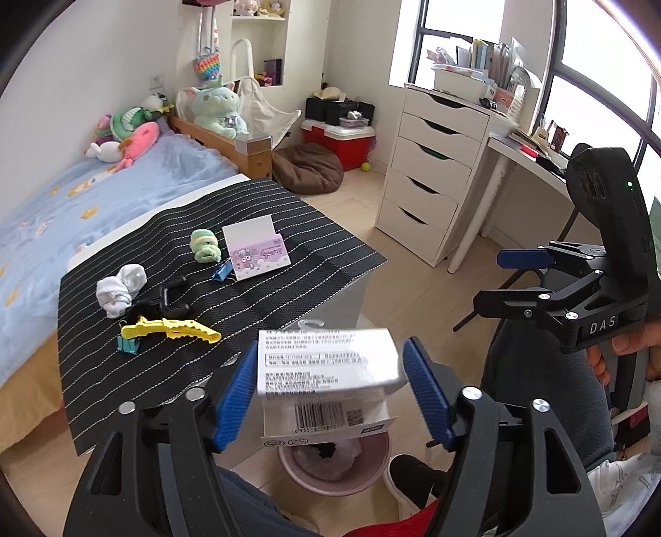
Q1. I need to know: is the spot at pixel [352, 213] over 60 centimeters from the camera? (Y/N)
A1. Y

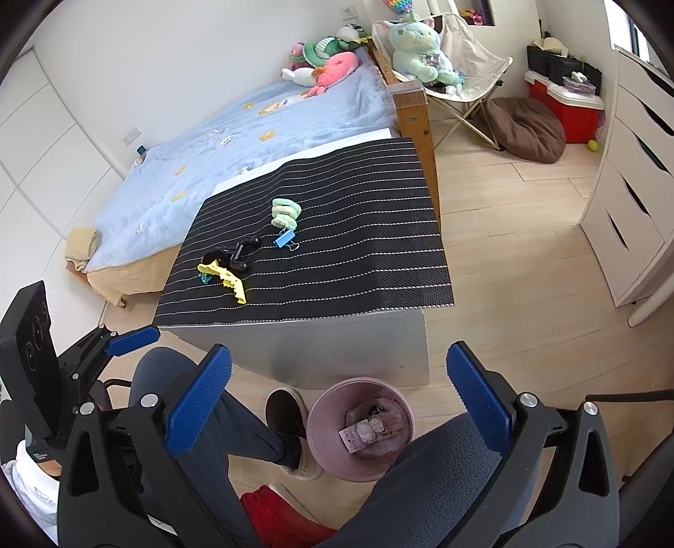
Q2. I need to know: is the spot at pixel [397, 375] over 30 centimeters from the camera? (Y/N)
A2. Y

